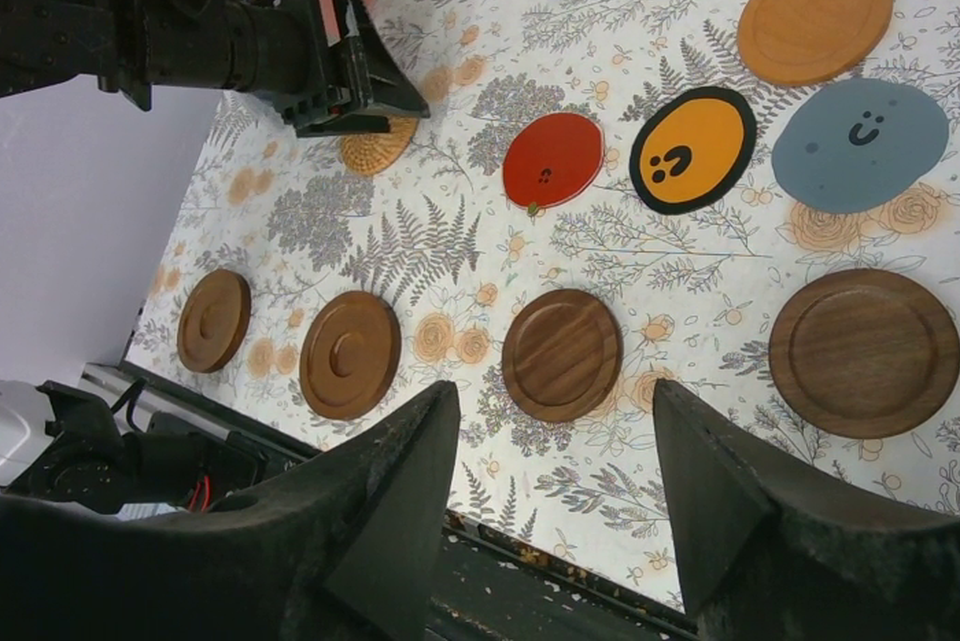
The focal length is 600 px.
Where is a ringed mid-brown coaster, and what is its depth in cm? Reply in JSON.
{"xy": [866, 339], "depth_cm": 30.7}
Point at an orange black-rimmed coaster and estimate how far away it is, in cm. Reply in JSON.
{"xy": [691, 150], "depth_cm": 38.8}
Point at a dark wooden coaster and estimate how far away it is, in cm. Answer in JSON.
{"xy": [349, 365], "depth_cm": 49.3}
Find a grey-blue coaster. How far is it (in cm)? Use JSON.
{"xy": [861, 143], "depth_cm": 33.7}
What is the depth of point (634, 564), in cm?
34.3
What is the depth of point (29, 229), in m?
0.671
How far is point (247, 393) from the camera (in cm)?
56.3
